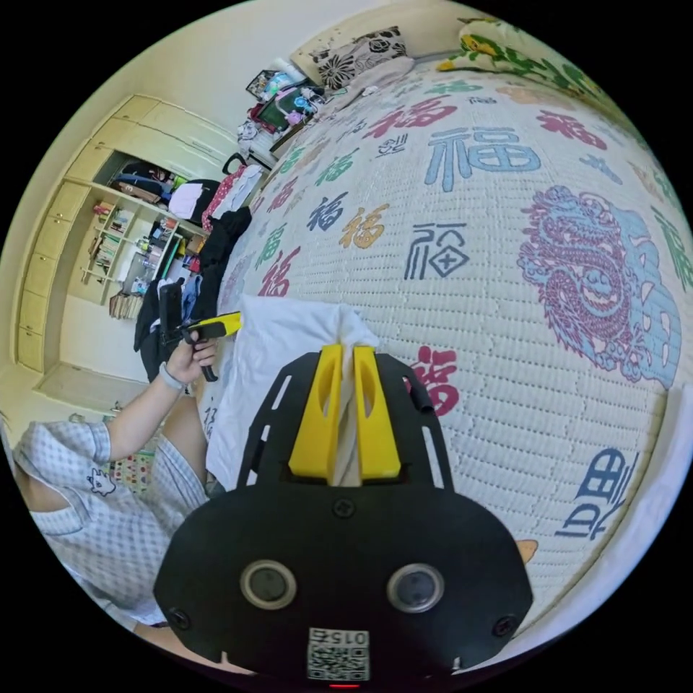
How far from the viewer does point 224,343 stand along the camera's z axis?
0.431 meters

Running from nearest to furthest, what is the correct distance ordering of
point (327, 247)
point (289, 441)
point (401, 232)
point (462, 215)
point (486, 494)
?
point (289, 441) < point (486, 494) < point (462, 215) < point (401, 232) < point (327, 247)

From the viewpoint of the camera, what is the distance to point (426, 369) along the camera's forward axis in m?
0.144

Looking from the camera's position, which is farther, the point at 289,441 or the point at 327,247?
the point at 327,247

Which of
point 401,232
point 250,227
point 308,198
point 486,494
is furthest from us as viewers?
point 250,227

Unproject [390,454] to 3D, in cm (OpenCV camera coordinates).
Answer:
(1.4, 3.5, 6.3)

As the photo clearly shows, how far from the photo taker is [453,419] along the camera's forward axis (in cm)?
12.4

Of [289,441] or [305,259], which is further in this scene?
[305,259]

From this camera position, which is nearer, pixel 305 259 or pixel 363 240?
pixel 363 240

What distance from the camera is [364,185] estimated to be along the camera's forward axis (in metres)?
0.240

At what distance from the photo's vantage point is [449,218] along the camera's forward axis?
0.153 metres

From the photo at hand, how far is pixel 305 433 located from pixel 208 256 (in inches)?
32.52

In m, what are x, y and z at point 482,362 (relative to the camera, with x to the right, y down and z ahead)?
(0.092, 0.007, 0.120)

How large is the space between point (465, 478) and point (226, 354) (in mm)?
472

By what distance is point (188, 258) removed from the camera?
1.880 meters

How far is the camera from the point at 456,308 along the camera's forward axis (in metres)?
0.138

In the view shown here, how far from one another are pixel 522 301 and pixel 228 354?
1.585 feet

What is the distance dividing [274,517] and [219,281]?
757 mm

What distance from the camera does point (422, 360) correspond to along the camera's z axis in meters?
0.147

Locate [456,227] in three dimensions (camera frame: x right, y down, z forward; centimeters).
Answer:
(9.9, -11.3, 14.8)

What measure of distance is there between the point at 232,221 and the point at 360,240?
66.6 cm

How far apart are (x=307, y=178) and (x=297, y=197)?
76 millimetres

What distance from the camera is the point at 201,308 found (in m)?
0.565
